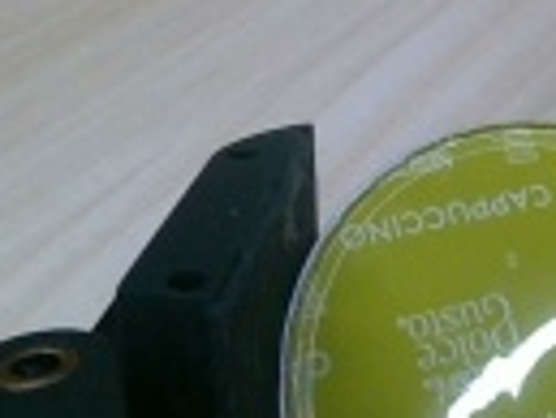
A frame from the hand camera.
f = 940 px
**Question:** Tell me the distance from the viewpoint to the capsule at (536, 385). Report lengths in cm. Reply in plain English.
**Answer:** The capsule at (536, 385) is at a depth of 7.5 cm.

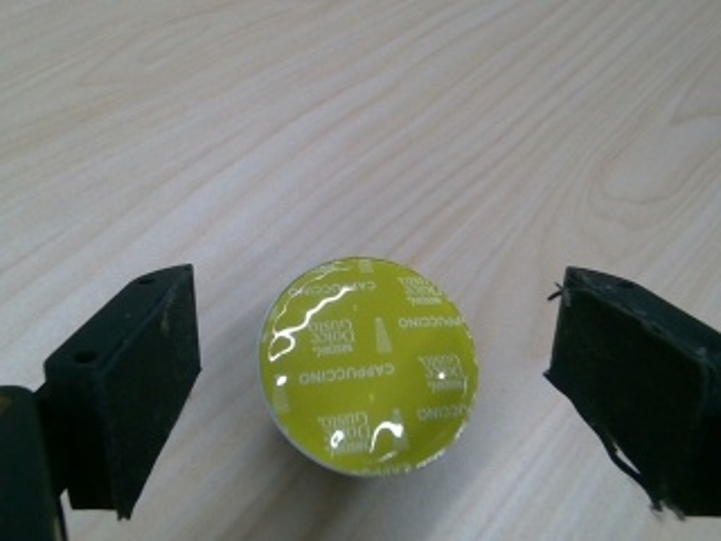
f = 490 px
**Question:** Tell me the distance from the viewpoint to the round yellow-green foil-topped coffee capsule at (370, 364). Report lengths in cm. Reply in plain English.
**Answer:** The round yellow-green foil-topped coffee capsule at (370, 364) is at a depth of 11.4 cm.

